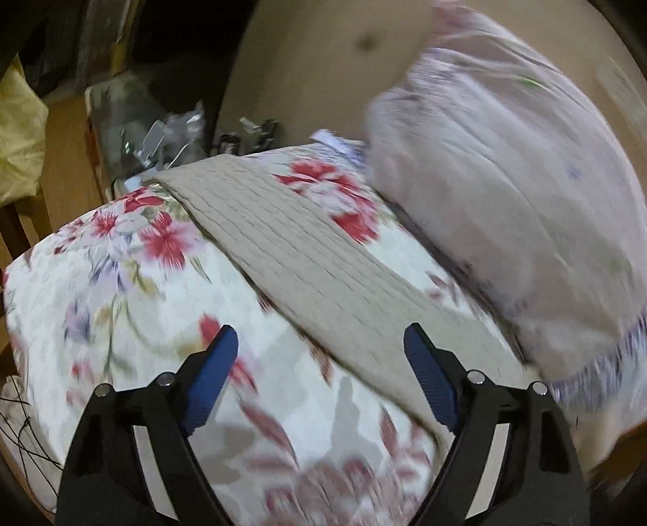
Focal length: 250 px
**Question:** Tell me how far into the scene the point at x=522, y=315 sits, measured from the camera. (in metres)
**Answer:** 0.260

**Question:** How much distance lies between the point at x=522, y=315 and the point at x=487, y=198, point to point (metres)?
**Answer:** 0.178

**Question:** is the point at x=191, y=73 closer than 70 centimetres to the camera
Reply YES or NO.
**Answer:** YES

